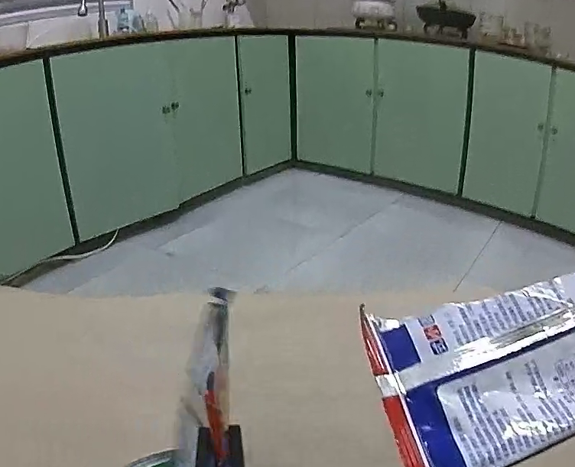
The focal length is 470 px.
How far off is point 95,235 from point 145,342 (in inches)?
56.40

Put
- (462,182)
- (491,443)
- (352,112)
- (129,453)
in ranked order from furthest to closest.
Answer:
(352,112)
(462,182)
(129,453)
(491,443)

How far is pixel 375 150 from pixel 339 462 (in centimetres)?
218.0

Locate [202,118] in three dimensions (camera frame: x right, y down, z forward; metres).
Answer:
(-0.348, -0.501, 1.954)

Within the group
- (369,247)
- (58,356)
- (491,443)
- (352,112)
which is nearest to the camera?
(491,443)

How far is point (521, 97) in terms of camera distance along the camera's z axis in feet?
5.894

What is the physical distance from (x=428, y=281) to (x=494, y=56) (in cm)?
108.3

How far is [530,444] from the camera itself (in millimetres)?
151

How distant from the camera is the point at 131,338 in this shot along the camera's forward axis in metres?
0.349

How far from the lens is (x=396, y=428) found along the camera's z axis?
0.167m

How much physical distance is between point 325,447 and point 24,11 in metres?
2.113

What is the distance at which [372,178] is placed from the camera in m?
2.381

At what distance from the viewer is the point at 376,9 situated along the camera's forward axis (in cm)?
223.5

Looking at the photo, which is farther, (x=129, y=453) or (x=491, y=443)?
(x=129, y=453)

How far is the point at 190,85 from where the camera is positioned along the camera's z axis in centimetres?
186.5

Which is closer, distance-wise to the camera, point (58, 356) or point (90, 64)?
point (58, 356)

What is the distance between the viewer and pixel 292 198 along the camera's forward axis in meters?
2.176

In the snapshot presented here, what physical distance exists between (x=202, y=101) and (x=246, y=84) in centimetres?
31.1

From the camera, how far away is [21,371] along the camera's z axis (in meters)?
0.306

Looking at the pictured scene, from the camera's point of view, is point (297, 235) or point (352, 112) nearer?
point (297, 235)

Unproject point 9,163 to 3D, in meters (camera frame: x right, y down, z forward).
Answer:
(-0.856, -0.260, 1.294)

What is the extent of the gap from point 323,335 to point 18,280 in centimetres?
142.4

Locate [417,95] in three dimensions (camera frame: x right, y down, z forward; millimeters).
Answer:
(609, -655, 2082)
